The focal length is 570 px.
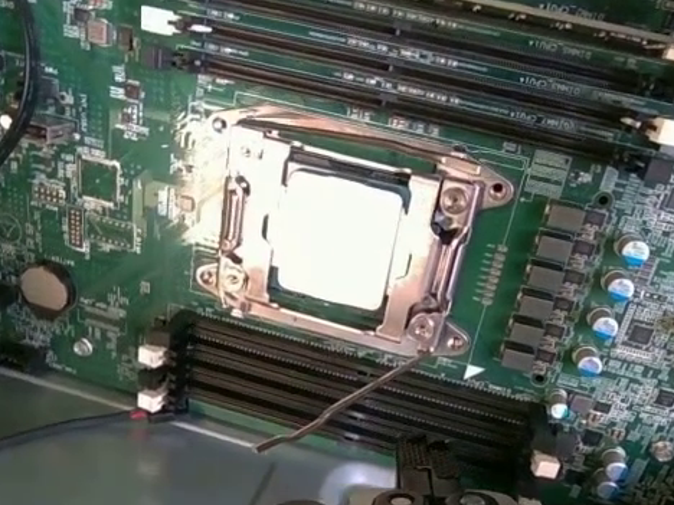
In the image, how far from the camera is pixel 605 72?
0.157m

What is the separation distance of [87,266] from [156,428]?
0.069 m

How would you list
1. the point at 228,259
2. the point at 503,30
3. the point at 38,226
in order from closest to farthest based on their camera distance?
1. the point at 503,30
2. the point at 228,259
3. the point at 38,226

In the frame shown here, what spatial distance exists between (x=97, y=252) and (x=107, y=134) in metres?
0.047

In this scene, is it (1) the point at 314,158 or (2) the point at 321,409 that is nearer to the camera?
(1) the point at 314,158

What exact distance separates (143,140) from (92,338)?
89mm

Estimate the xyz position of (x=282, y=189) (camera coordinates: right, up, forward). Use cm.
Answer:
(-1.7, 2.1, 18.9)

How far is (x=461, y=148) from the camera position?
0.175m

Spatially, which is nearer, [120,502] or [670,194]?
[670,194]

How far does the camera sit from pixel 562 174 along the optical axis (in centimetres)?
17.1

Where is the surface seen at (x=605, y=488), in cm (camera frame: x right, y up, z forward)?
(9.6, -8.5, 19.1)

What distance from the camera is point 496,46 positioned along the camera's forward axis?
16.4 centimetres

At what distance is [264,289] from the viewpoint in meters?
0.202

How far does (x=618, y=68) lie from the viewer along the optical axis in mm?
155

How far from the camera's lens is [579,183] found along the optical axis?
17.0 cm

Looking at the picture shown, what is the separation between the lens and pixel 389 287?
0.189 metres

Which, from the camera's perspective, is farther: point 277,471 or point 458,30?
point 277,471

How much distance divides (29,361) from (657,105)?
9.98 inches

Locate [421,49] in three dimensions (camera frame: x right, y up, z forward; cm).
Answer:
(2.5, 6.0, 16.9)

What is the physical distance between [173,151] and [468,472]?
0.520ft

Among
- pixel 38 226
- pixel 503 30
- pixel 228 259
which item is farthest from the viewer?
pixel 38 226

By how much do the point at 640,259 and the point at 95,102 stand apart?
186 mm

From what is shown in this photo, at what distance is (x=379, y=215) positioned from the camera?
0.181 metres
